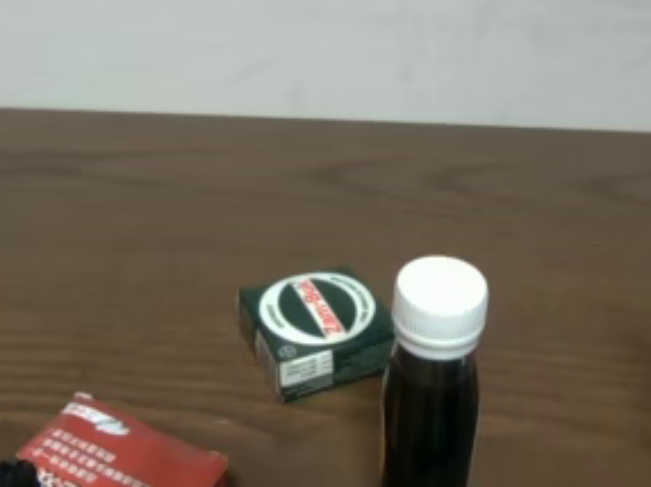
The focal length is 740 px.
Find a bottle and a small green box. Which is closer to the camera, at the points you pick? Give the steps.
Bottle: pixel (442, 294), depth ≈ 22.9 cm
Small green box: pixel (315, 322), depth ≈ 34.9 cm
Depths: 22.9 < 34.9
Closer: bottle
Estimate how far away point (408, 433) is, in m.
0.244
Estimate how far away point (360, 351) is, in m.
0.345
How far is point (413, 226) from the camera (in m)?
0.480
